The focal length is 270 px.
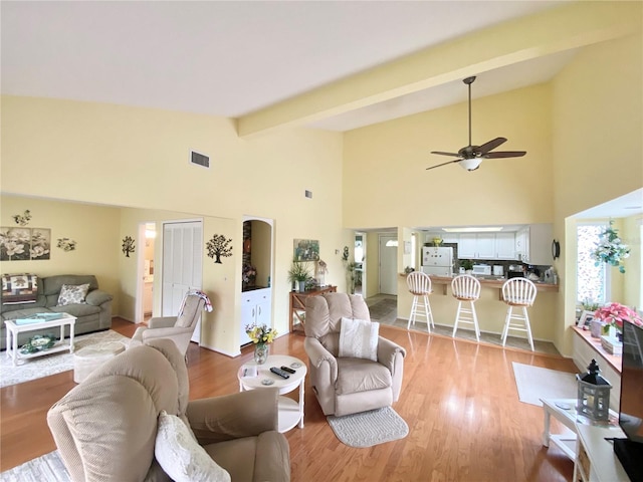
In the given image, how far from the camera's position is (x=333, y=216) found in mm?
6230

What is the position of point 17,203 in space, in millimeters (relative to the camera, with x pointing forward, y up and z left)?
(4633, 650, 5243)

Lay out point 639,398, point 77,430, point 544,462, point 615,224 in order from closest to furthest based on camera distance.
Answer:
point 77,430
point 639,398
point 544,462
point 615,224

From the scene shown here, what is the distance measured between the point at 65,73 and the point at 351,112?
4064mm

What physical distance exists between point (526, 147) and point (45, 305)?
347 inches

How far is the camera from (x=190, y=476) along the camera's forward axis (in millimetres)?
1072

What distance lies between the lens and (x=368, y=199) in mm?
6156

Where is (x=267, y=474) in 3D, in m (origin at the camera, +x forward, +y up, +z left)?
(1.33, -1.16, 0.27)

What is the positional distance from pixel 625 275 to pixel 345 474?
4988 mm

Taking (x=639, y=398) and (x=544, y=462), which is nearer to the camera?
(x=639, y=398)

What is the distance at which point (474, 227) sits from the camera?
5324 mm

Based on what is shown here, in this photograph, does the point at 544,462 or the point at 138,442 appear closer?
the point at 138,442

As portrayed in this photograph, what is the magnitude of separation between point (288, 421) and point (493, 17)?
3623 millimetres

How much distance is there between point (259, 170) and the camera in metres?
4.27

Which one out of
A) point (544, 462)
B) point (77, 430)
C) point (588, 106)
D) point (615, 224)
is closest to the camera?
point (77, 430)

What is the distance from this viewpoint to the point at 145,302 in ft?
19.7

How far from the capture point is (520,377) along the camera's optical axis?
333 cm

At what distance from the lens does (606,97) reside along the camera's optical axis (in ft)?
8.59

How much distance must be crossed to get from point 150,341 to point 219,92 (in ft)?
8.06

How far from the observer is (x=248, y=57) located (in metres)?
2.20

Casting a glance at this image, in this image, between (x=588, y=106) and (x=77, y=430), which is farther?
(x=588, y=106)

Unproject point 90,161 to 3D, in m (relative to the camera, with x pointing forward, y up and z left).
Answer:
(2.50, 0.74, 2.14)

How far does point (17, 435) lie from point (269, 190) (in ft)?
12.3
